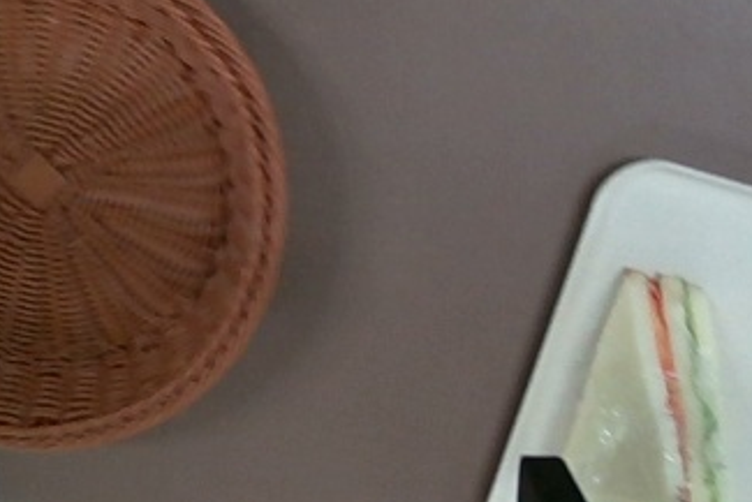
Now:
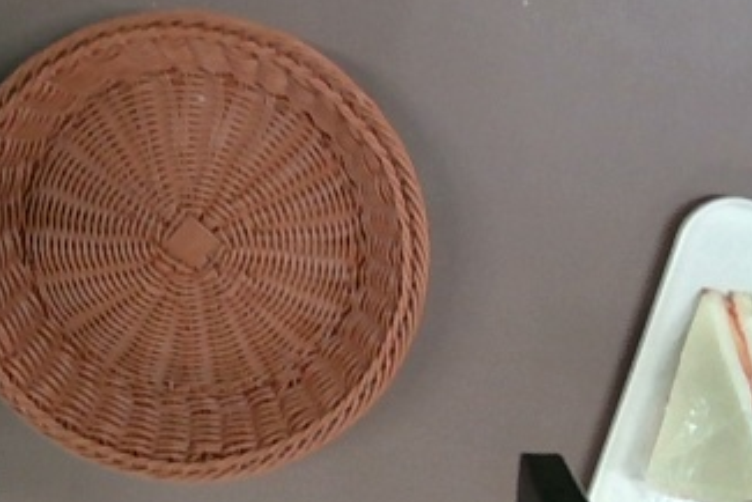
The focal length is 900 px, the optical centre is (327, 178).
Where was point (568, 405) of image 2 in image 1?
[465, 395]
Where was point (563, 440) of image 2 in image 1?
[461, 435]
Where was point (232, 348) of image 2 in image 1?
[84, 304]
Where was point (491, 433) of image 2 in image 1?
[377, 422]
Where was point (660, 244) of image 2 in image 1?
[574, 212]
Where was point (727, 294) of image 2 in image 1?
[653, 277]
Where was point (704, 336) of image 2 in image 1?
[622, 324]
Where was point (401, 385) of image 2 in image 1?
[276, 360]
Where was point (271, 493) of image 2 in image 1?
[132, 475]
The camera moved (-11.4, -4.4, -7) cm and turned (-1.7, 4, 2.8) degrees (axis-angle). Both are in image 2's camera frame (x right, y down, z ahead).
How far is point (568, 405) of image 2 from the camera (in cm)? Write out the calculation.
Same point in image 1: (465, 395)
Lens distortion: small
With the camera's turn undone = (465, 395) rotated by (1.7, -4, -2.8) degrees = (410, 360)
Disparity in x = 410 − 568 = -158 px
Pixels from centre = 410 − 327 = 83 px
Depth = (focal length × move right − pixels from centre × move ahead) / disparity = (900 × (-11.4) − 83 × (-7)) / (-158) = (-10260 − (-581)) / (-158) = -9679 / (-158) = 61.3 cm
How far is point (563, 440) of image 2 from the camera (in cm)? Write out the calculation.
Same point in image 1: (461, 435)
Lens distortion: small
With the camera's turn undone = (461, 435) rotated by (1.7, -4, -2.8) degrees = (408, 399)
Disparity in x = 408 − 563 = -155 px
Pixels from centre = 408 − 327 = 81 px
Depth = (focal length × move right − pixels from centre × move ahead) / disparity = (900 × (-11.4) − 81 × (-7)) / (-155) = (-10260 − (-567)) / (-155) = -9693 / (-155) = 62.5 cm
